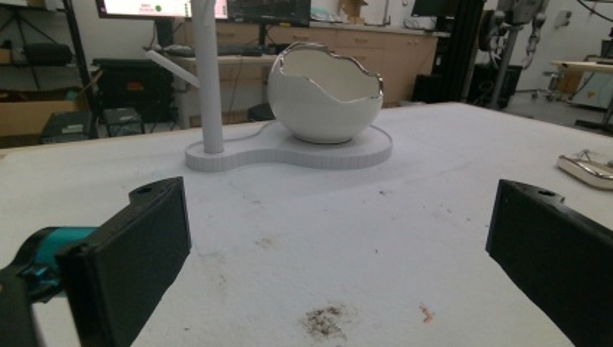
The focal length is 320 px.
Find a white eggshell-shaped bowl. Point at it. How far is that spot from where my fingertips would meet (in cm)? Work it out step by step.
Where the fingertips would meet: pixel (333, 194), depth ≈ 11.4 cm
White eggshell-shaped bowl: pixel (307, 110), depth ≈ 32.6 cm
Forward = object depth - fingertip depth = 32.6 - 11.4 = 21.2 cm
Right of the fingertips ≈ -0.9 cm
Down from the fingertips ≈ -7.3 cm
Total distance = sqrt(forward^2 + right^2 + down^2) = sqrt(21.2^2 + (-0.9)^2 + (-7.3)^2) = 22.4 cm
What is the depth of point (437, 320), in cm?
16.3
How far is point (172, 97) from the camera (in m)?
2.397
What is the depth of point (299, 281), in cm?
18.4
